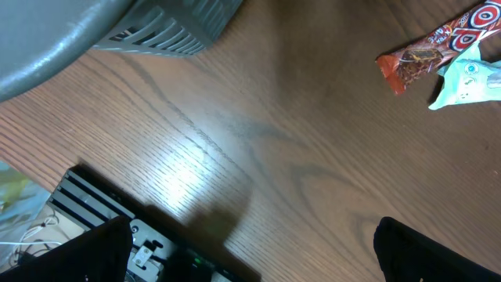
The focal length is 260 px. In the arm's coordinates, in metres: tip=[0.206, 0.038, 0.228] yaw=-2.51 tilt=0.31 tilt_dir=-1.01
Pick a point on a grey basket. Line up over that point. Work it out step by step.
Grey basket: at (167, 27)
Where the gripper would land: (248, 140)
Error right in the picture: about -0.046 m
Error up in the picture: about 0.089 m
Picture right, in the arm's axes = (cos(yaw), sin(yaw)) = (cos(-2.51), sin(-2.51)) = (-0.807, -0.590)
Picture up, in the arm's axes = (-sin(yaw), cos(yaw)) = (0.590, -0.807)
Move = error right * picture right + error up * picture up = -0.046 * (-0.807, -0.590) + 0.089 * (0.590, -0.807) = (0.090, -0.045) m
New position = tip + move = (0.206, 0.038) + (0.090, -0.045) = (0.296, -0.007) m
Length of the move = sqrt(0.090^2 + (-0.045)^2) = 0.101 m
Already lined up (within 0.02 m)? 0.101 >= 0.02, so no
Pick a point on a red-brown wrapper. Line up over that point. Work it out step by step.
Red-brown wrapper: at (416, 59)
Where the gripper would land: (248, 140)
Error right in the picture: about 0.203 m
Error up in the picture: about 0.102 m
Picture right, in the arm's axes = (cos(yaw), sin(yaw)) = (cos(-2.51), sin(-2.51)) = (-0.807, -0.590)
Picture up, in the arm's axes = (-sin(yaw), cos(yaw)) = (0.590, -0.807)
Move = error right * picture right + error up * picture up = 0.203 * (-0.807, -0.590) + 0.102 * (0.590, -0.807) = (-0.104, -0.202) m
New position = tip + move = (0.206, 0.038) + (-0.104, -0.202) = (0.102, -0.164) m
Length of the move = sqrt((-0.104)^2 + (-0.202)^2) = 0.227 m
Already lined up (within 0.02 m)? 0.227 >= 0.02, so no
